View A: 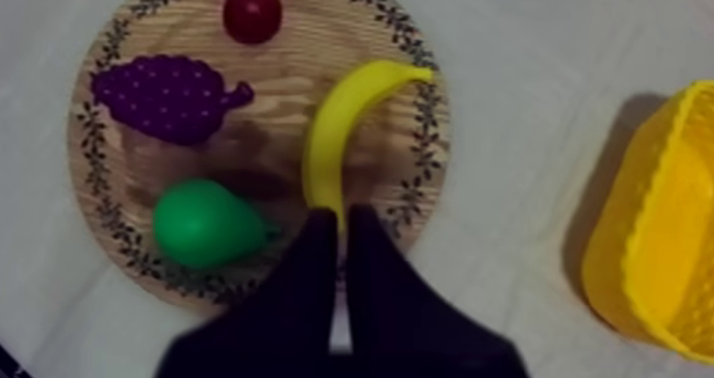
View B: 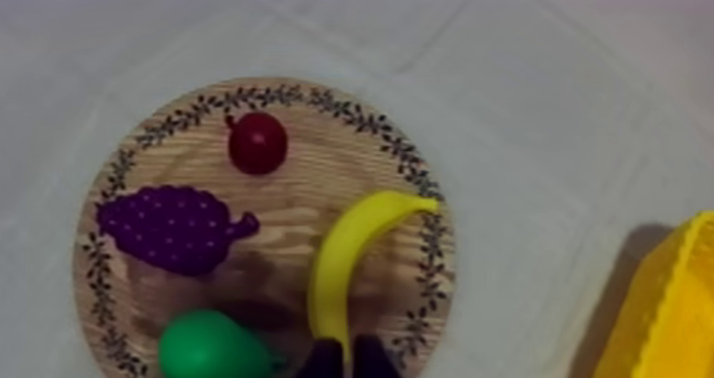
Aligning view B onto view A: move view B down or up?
Up.
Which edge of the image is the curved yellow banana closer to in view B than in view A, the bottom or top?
Bottom.
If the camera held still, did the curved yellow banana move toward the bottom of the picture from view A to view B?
Yes.
